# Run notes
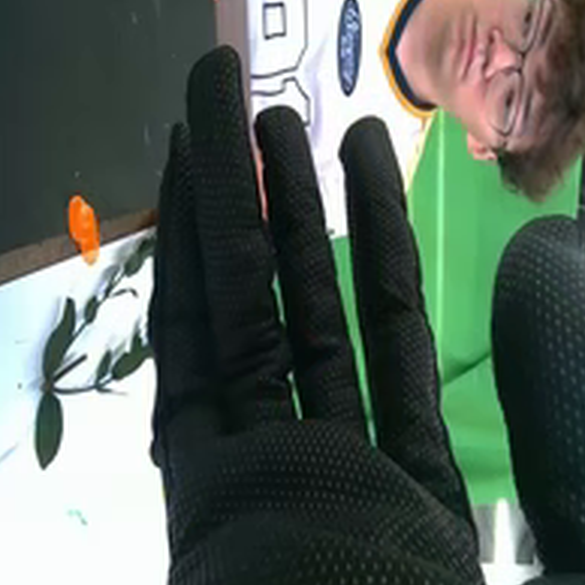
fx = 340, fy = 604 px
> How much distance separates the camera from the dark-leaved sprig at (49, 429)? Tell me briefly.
Approximately 0.158 metres.
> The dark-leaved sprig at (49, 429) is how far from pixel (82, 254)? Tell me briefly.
Close to 0.049 metres.
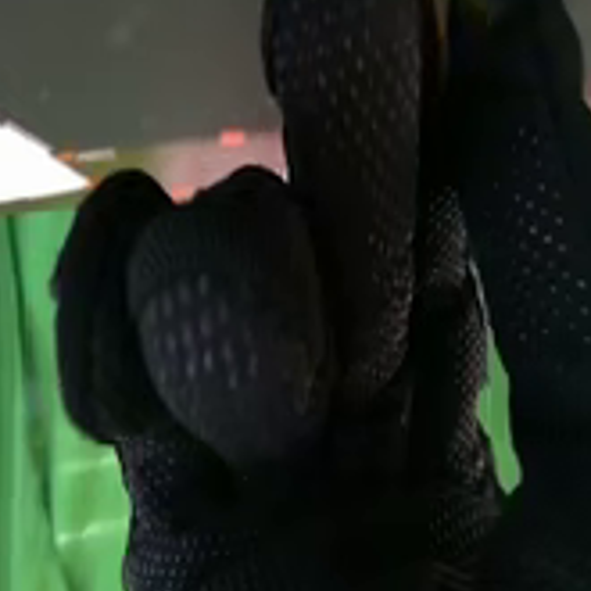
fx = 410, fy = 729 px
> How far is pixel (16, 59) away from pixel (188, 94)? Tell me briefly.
Straight line: 0.075 metres.
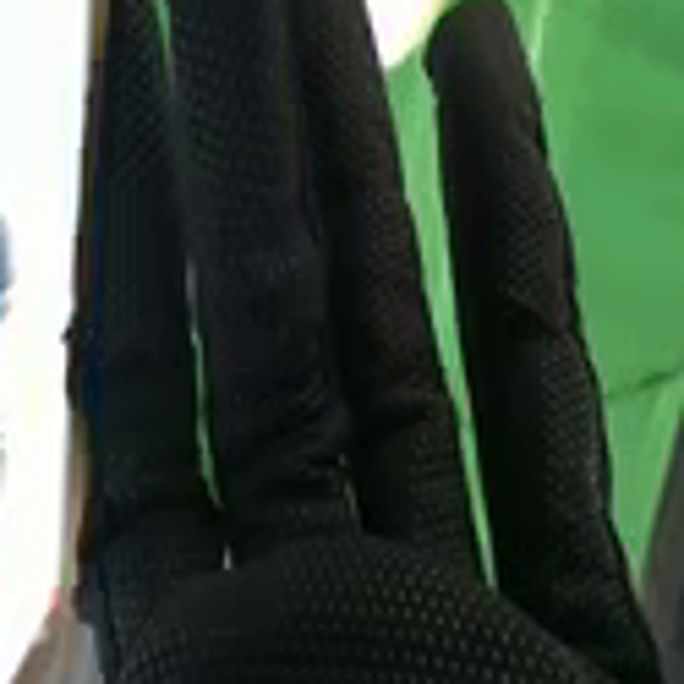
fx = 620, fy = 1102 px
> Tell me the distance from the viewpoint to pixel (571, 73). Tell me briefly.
Pixel (571, 73) sits about 1.164 metres away.
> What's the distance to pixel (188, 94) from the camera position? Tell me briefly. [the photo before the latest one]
0.220 metres, roughly.
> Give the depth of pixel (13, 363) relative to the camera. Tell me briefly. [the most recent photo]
Roughly 0.339 metres.
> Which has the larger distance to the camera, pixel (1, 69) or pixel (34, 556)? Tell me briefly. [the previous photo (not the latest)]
It's pixel (34, 556).
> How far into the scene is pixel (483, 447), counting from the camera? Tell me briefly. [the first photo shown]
Roughly 1.275 metres.
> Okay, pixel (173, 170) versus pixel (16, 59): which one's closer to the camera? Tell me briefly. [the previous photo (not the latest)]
That would be pixel (16, 59).
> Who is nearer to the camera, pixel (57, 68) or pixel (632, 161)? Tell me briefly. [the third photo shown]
Looks like pixel (57, 68).
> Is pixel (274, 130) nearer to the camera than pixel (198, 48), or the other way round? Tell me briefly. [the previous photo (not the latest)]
I'd say pixel (198, 48).
